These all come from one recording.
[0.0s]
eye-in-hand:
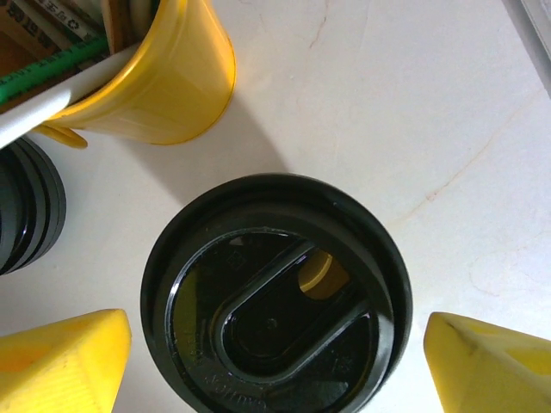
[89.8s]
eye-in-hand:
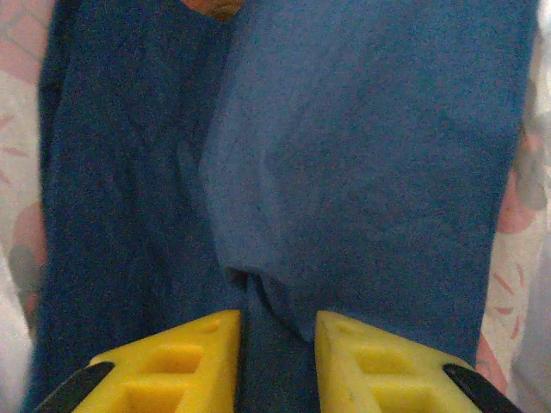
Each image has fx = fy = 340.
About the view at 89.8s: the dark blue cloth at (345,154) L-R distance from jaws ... Right: 2.0 cm
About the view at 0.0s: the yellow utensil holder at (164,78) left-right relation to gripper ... Left
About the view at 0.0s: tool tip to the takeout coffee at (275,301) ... 0.8 cm
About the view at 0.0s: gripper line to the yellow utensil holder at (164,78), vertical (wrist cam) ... Up: 5.9 cm
